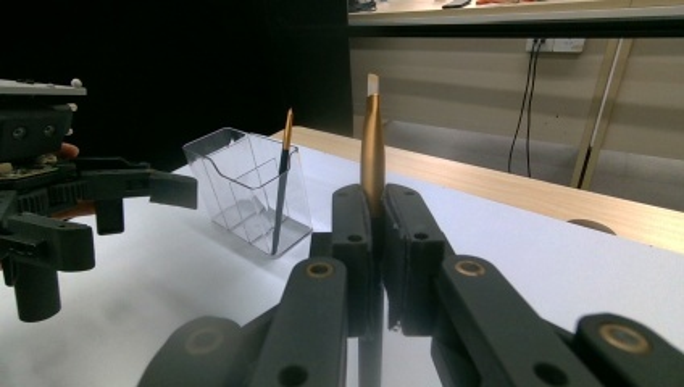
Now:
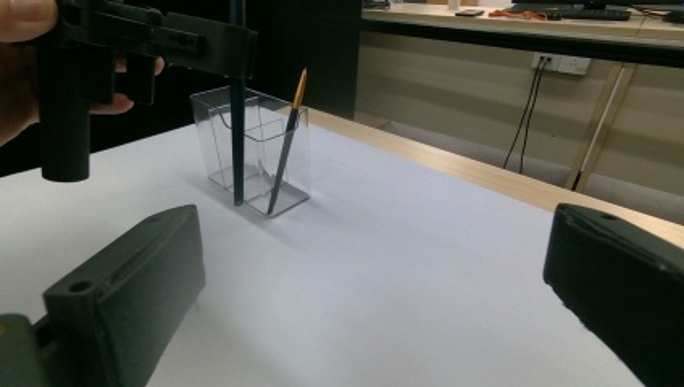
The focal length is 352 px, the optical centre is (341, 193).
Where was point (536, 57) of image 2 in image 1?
[529, 40]
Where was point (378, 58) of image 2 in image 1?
[372, 60]
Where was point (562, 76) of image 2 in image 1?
[558, 56]
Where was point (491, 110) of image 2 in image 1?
[490, 98]
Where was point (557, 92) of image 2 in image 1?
[555, 72]
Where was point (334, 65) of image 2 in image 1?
[327, 75]
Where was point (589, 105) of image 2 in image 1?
[590, 81]
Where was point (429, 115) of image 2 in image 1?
[429, 110]
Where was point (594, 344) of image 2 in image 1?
hidden
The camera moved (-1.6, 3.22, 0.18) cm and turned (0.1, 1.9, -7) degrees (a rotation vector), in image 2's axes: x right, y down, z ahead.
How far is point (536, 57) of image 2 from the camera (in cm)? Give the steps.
Match in image 1: (529, 40)
Lens distortion: small
With the camera's turn undone = (529, 40) rotated by (-0.1, -1.9, 7) degrees = (531, 66)
Parallax in y = 66 − 57 = 9 px, too small to triangulate
Depth by eye ≈ 123.1 cm
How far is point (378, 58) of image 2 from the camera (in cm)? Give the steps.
Match in image 1: (372, 60)
Lens distortion: small
With the camera's turn undone = (372, 60) rotated by (-0.1, -1.9, 7) degrees = (376, 65)
Parallax in y = 65 − 58 = 7 px, too small to triangulate
Depth by eye ≈ 163.9 cm
